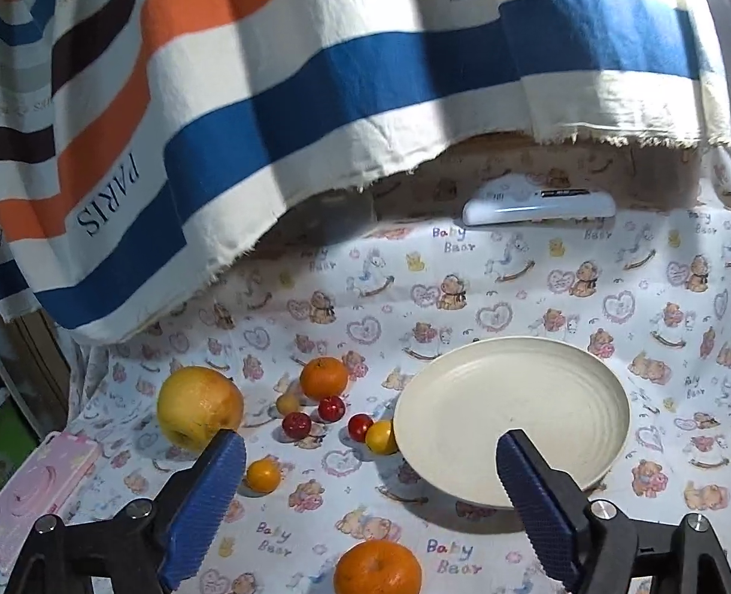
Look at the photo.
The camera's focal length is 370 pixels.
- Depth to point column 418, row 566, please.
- 6.4 in.
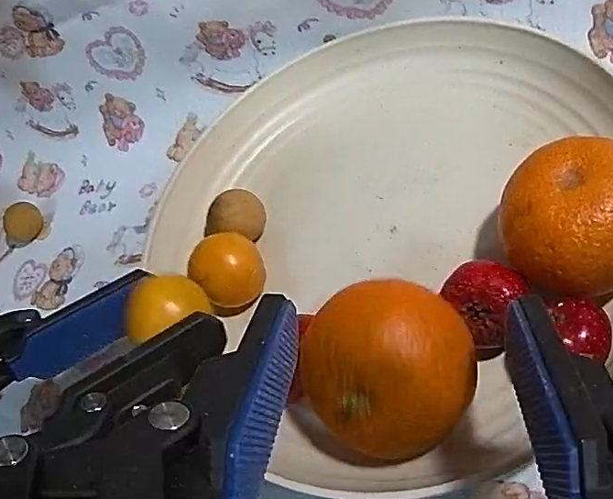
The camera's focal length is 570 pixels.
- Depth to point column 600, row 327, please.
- 5.5 in.
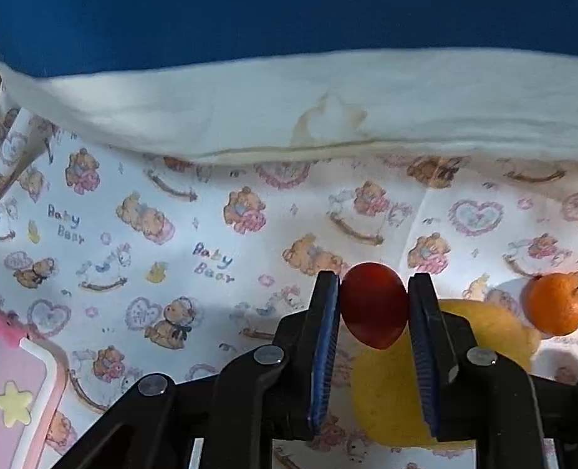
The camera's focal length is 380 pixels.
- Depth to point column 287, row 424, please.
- 2.8 in.
